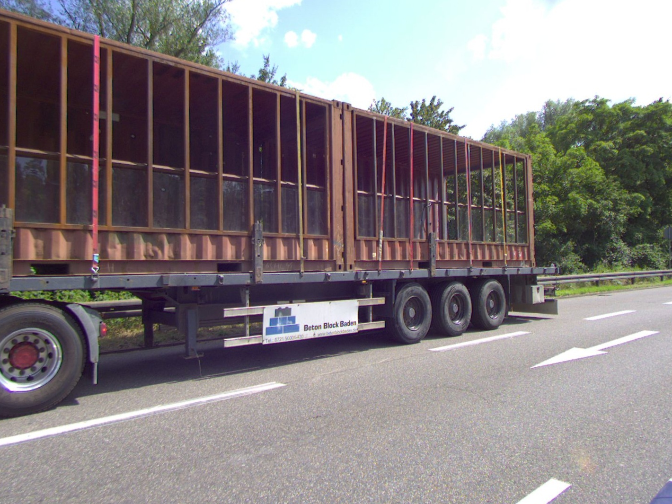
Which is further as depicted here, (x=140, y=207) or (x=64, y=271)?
(x=140, y=207)

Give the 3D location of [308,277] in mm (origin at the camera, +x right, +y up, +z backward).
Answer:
(-406, -352, -6787)

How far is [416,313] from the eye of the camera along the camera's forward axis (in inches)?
334

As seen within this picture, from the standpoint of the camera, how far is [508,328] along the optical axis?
397 inches

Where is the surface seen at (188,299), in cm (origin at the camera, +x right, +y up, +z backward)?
(-198, -61, -618)

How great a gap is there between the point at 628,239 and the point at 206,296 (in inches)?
1537

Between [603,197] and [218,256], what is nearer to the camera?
[218,256]

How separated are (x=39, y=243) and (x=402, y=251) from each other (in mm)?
5457

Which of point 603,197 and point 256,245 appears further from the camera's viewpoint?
point 603,197

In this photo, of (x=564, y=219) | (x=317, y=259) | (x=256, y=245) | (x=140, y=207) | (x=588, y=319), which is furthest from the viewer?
(x=564, y=219)

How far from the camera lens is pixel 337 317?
285 inches

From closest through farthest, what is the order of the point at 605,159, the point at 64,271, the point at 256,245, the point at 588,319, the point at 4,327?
the point at 4,327 → the point at 64,271 → the point at 256,245 → the point at 588,319 → the point at 605,159

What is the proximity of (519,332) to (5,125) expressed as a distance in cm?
928

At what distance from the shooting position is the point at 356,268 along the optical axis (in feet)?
24.4

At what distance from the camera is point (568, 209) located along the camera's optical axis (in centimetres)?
3003

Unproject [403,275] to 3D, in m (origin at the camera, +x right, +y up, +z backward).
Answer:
(1.16, -0.38, -8.15)

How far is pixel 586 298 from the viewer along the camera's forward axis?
17.8 meters

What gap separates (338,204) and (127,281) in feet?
11.1

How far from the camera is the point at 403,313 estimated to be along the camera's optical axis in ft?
26.7

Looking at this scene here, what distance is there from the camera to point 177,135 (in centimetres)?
805

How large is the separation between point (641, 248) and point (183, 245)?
120 feet

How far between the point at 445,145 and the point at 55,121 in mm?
7583

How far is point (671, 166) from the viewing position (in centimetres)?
3733
